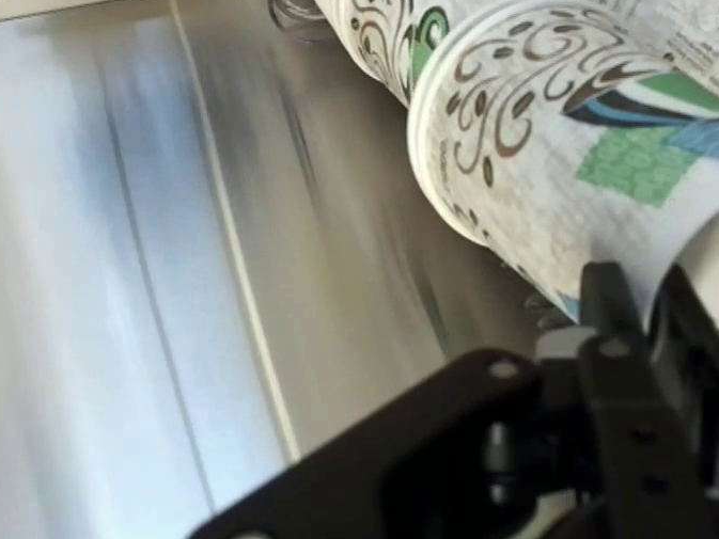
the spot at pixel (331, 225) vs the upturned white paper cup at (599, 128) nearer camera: upturned white paper cup at (599, 128)
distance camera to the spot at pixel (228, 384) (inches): 12.3
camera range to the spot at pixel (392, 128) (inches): 15.7
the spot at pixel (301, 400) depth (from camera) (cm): 30.7
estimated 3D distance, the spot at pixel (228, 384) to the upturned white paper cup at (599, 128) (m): 0.188
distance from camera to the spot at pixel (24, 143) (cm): 40.5
